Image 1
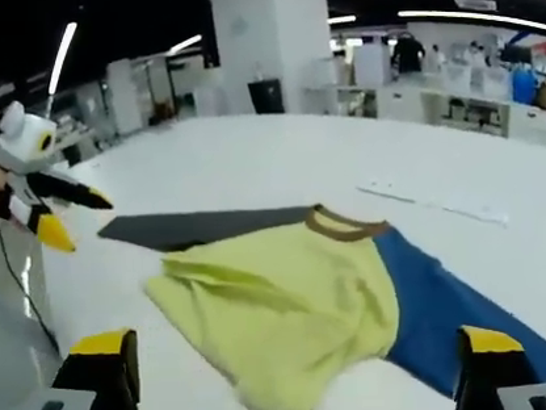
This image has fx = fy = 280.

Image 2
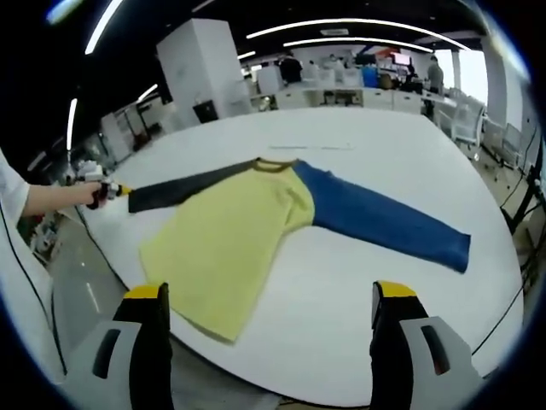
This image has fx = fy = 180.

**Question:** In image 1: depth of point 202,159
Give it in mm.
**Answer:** 885

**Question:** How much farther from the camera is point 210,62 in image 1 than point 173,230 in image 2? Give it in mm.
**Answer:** 2947

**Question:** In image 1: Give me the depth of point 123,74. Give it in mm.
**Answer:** 4941

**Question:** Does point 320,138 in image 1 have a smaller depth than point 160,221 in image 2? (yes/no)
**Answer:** no

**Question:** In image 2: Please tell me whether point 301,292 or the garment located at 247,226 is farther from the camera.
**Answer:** garment located at 247,226

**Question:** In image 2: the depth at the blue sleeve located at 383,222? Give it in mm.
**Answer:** 260

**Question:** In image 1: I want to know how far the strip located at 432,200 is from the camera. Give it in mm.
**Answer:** 444

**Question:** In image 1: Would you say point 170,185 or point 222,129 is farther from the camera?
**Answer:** point 222,129

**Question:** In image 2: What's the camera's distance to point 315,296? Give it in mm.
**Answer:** 207

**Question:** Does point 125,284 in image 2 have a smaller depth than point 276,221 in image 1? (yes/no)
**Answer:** yes

